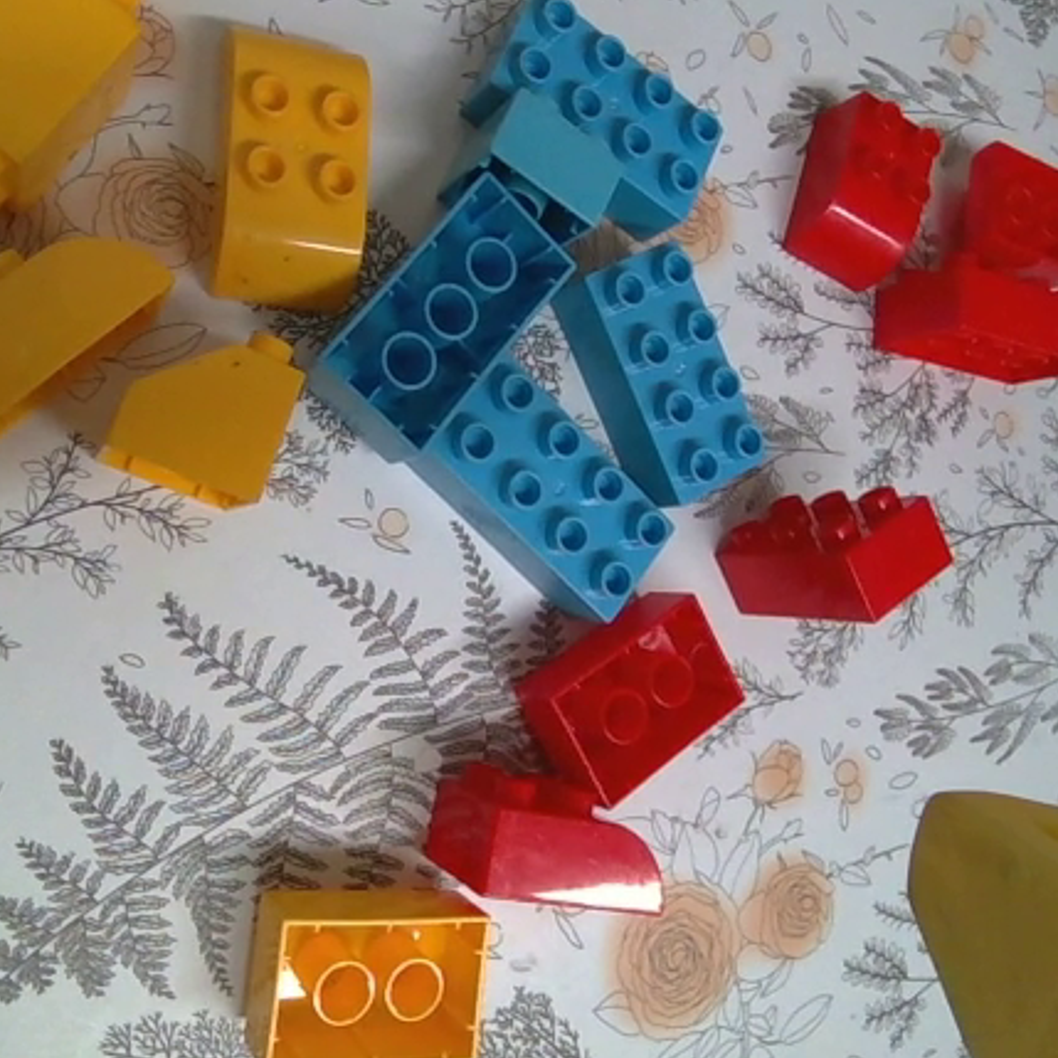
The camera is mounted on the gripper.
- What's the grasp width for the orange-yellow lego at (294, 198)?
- ~30 mm
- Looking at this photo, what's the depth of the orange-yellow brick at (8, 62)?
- ~180 mm
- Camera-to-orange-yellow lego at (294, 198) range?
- ~211 mm
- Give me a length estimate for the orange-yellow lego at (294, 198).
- ~59 mm
